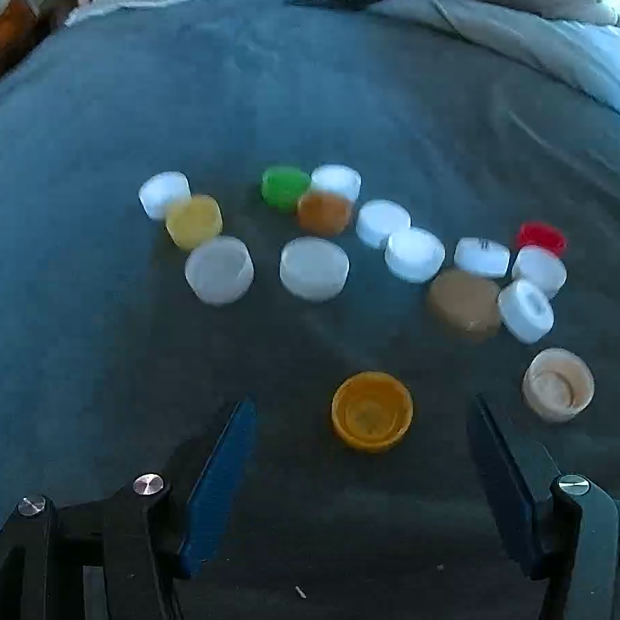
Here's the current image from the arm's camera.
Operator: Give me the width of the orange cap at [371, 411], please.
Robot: 3.0 centimeters
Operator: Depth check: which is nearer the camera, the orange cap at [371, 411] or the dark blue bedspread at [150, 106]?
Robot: the orange cap
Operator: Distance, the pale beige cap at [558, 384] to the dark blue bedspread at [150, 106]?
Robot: 35.5 centimeters
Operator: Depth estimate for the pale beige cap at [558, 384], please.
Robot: 16.5 centimeters
